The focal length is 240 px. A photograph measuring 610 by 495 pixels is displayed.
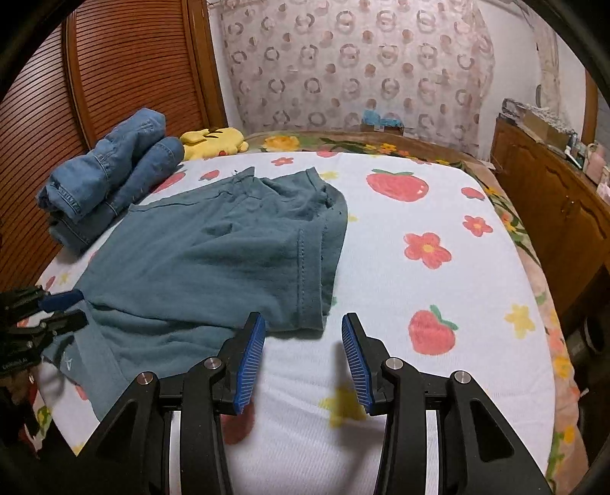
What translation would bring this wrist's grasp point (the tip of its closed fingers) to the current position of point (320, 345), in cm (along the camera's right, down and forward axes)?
(1.3, 1.9, 3.1)

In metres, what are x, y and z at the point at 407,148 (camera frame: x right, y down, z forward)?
(0.597, -0.632, 1.162)

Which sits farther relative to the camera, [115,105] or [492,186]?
[492,186]

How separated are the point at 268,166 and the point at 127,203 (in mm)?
253

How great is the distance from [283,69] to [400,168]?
2.026m

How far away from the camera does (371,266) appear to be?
211mm

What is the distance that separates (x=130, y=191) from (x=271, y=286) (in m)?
0.333

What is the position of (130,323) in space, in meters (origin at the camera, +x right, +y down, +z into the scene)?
(-0.138, 0.049, 0.164)

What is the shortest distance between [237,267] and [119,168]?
297 mm

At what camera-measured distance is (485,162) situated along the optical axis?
1495 millimetres

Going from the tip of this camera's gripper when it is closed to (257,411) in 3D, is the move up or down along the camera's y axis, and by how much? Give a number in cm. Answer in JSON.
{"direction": "down", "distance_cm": 5.3}

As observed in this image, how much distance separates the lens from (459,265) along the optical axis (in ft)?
0.656

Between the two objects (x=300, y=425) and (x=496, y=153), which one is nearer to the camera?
(x=300, y=425)

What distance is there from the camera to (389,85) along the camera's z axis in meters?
1.493

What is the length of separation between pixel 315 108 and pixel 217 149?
125.9 centimetres

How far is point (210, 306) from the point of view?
17.2 cm

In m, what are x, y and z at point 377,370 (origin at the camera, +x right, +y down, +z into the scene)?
(0.029, 0.040, 0.083)

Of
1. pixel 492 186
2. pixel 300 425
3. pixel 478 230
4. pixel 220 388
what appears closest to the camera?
pixel 220 388

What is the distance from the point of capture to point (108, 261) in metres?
0.229

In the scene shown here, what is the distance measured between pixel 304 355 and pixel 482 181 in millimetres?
1255

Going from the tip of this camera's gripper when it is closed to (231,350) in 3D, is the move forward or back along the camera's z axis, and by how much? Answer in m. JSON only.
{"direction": "back", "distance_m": 0.035}

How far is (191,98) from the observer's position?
1010mm

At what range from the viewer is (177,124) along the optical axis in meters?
0.982

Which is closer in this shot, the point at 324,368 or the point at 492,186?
the point at 324,368

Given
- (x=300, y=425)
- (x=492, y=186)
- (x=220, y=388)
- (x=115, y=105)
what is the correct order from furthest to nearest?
(x=492, y=186)
(x=115, y=105)
(x=300, y=425)
(x=220, y=388)

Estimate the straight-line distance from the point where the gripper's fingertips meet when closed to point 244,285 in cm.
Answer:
7.0

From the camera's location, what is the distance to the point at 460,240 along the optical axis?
22.3 centimetres
